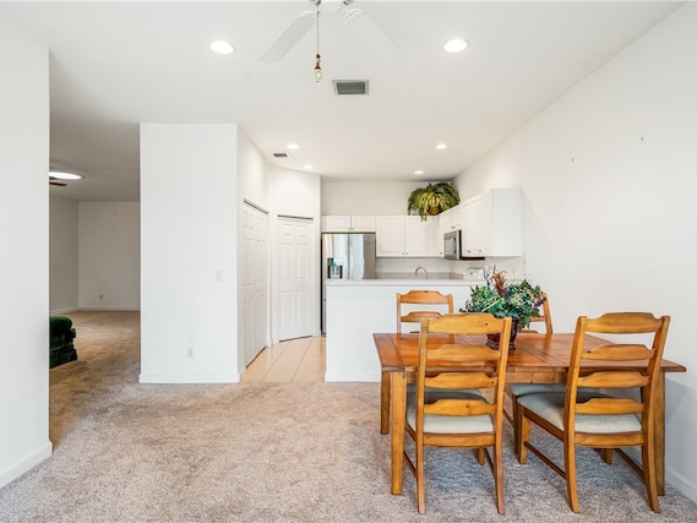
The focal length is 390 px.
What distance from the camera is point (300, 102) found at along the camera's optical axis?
129 inches

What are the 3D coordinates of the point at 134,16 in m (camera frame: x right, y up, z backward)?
(-1.16, 1.33, -2.12)

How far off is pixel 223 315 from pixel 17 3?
8.67 ft

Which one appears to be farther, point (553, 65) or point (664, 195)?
point (553, 65)

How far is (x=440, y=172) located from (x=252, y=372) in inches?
153

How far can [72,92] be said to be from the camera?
3067mm

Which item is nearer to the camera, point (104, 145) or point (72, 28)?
point (72, 28)

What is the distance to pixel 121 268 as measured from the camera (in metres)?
9.06

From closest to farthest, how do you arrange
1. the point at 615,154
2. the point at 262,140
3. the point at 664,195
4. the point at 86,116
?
the point at 664,195 < the point at 615,154 < the point at 86,116 < the point at 262,140

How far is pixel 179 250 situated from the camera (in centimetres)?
380

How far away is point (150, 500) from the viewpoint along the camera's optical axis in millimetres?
1994

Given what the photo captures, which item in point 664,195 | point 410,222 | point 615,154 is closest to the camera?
point 664,195

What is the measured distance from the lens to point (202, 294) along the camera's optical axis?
12.5ft

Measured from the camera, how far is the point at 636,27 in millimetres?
2211

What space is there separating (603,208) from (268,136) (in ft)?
10.4

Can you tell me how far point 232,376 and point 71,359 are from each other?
2.27 m

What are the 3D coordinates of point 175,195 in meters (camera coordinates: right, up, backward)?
(-1.68, 0.64, -3.80)

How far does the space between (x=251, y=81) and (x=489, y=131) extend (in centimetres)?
246

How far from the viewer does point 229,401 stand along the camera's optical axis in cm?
336

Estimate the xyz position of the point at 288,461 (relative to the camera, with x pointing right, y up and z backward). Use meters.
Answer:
(-0.37, -1.21, -2.37)

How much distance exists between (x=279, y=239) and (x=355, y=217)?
1.40 meters

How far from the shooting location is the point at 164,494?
205 centimetres

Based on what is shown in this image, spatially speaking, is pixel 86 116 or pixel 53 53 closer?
pixel 53 53
